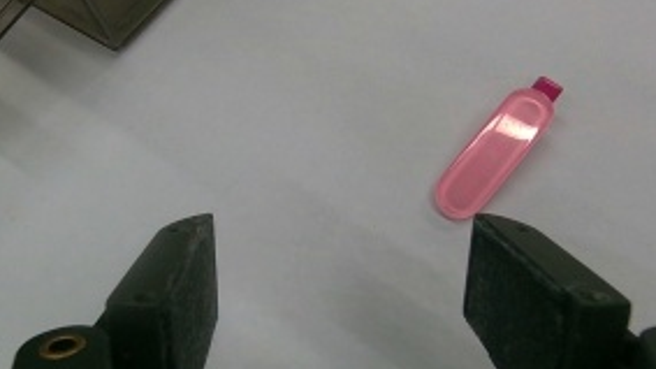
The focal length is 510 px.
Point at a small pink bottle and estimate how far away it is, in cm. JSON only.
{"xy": [471, 179], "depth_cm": 15.0}
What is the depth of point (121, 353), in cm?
6.8
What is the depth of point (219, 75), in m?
0.180
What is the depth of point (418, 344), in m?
0.137
